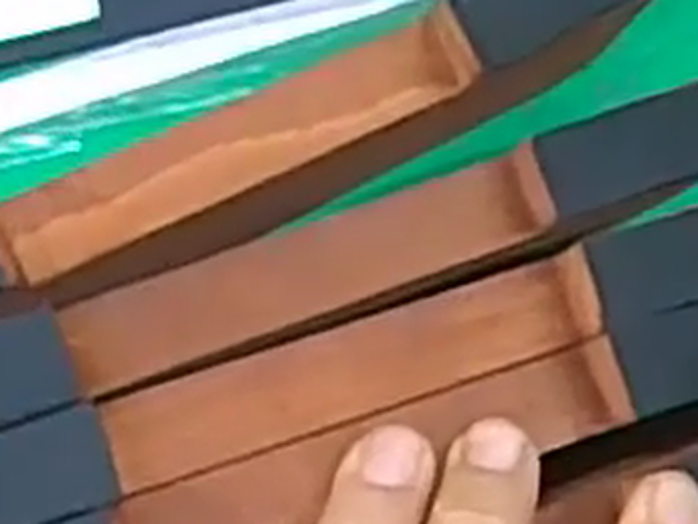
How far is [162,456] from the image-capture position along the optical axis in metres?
0.25

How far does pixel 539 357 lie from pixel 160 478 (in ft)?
0.22

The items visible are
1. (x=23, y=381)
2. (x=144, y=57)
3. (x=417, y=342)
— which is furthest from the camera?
(x=144, y=57)

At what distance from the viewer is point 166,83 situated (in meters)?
0.32

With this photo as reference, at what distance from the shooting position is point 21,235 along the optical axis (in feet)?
0.84

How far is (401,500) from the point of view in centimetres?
24.7

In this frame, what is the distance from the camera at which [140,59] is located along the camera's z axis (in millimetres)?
322

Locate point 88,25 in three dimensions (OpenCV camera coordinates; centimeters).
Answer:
(-5.3, -4.8, 32.0)

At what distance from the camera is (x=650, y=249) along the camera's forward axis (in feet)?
0.88

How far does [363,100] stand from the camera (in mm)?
273

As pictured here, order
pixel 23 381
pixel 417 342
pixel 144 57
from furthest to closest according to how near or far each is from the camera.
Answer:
pixel 144 57 → pixel 417 342 → pixel 23 381

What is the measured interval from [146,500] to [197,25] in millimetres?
114

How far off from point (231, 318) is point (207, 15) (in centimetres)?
8.5

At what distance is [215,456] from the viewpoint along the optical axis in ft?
0.84

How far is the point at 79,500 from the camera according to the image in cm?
24.0

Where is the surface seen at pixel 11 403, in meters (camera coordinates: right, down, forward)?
(-0.051, 0.021, 0.237)

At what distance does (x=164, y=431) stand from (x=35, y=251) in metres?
0.04

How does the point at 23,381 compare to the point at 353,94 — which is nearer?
the point at 23,381

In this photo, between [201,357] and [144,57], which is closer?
[201,357]

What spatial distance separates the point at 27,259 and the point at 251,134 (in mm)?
43

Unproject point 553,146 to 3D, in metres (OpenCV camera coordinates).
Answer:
(0.034, -0.019, 0.266)

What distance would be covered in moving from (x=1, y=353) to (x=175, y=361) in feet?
0.10

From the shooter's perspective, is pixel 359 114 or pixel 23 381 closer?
pixel 23 381
